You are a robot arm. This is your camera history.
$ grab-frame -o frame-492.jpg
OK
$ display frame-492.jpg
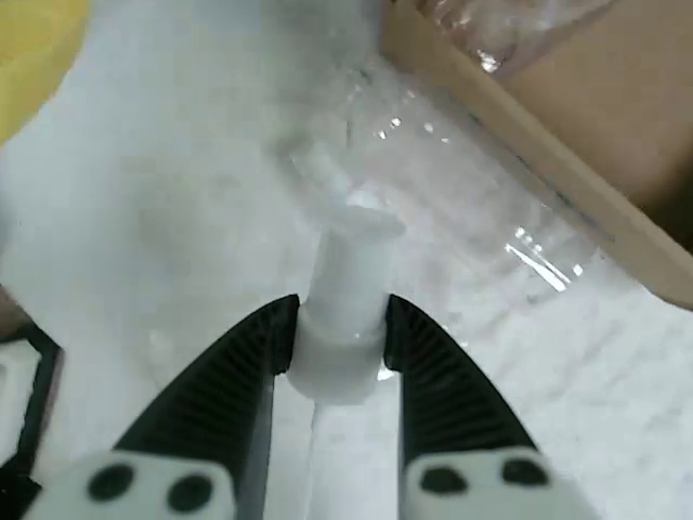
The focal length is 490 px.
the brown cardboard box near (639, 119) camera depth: 8.2 in
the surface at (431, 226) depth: 8.4 in
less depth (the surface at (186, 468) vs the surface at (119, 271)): the surface at (186, 468)
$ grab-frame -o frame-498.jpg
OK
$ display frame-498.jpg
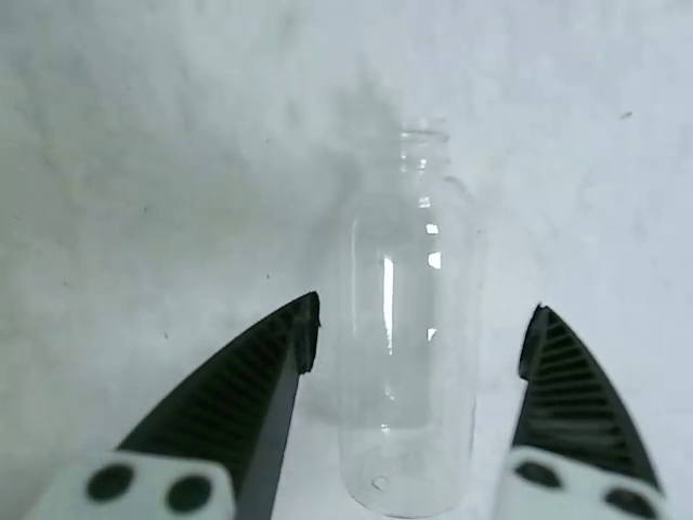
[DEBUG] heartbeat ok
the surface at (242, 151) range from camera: 6.0 in
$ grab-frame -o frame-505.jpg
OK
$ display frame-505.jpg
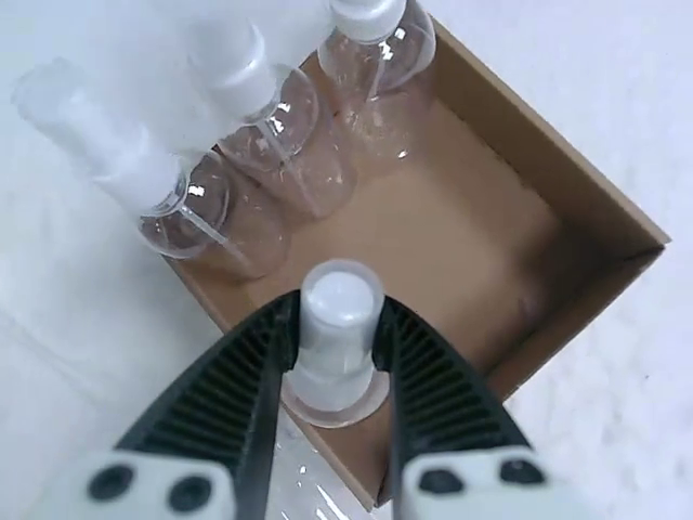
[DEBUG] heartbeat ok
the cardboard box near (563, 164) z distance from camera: 8.2 in
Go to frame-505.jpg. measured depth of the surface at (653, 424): 8.9 in
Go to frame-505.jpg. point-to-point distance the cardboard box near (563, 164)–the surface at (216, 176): 5.6 in
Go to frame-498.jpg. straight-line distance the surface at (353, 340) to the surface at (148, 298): 2.7 in
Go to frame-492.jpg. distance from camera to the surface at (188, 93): 8.0 in
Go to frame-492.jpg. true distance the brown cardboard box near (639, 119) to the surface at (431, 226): 3.9 in
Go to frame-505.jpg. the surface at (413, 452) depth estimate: 3.3 in
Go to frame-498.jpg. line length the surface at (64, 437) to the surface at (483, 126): 7.0 in
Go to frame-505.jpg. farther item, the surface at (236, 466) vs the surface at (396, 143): the surface at (396, 143)
